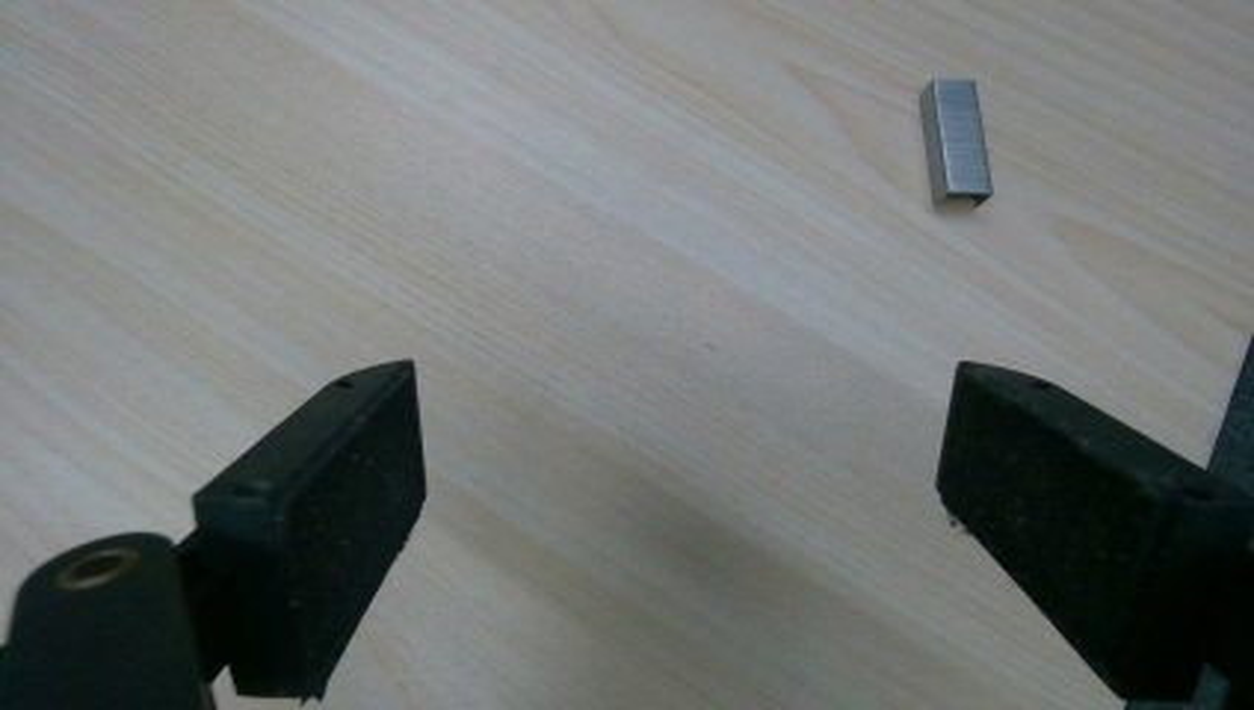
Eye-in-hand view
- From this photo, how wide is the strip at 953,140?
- 1.4 centimeters
